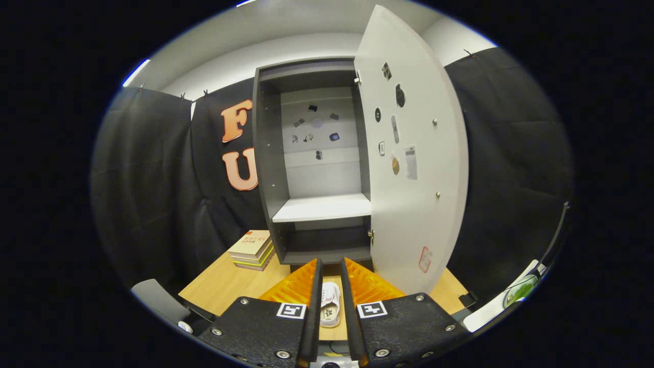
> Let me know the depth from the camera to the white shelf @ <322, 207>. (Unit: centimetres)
58.5
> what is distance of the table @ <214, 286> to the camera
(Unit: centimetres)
44.5
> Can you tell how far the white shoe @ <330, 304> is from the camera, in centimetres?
40.3
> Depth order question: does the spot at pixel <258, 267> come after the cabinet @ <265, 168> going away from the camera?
yep
